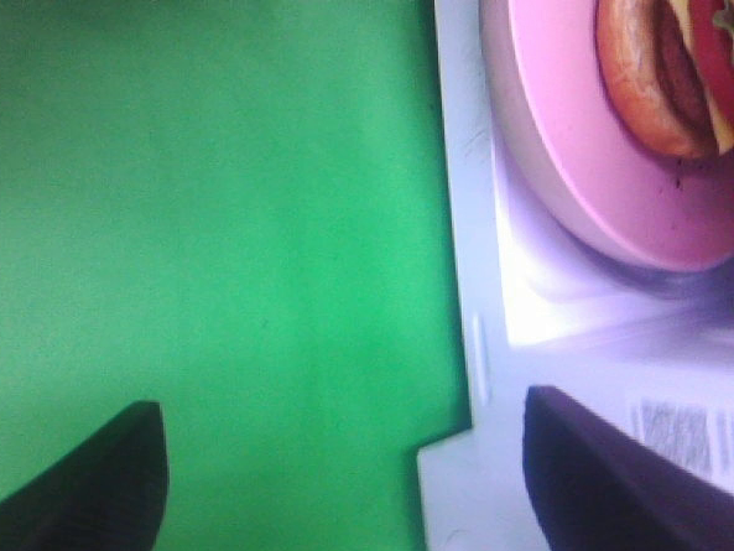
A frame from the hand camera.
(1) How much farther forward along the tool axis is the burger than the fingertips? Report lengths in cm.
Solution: 16.8
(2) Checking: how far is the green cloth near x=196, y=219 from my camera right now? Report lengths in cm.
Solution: 23.7
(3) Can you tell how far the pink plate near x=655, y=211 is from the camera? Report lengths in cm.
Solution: 28.5
